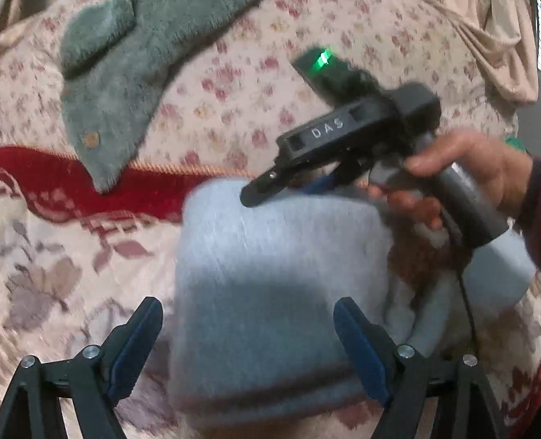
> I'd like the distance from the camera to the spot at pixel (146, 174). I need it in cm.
Close to 35.8 cm.
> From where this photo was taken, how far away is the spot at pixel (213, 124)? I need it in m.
About 0.371 m from the camera.
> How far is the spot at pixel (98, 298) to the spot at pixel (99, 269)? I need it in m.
0.046 m
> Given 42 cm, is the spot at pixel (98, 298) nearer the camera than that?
yes
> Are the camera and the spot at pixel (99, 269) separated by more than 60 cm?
no
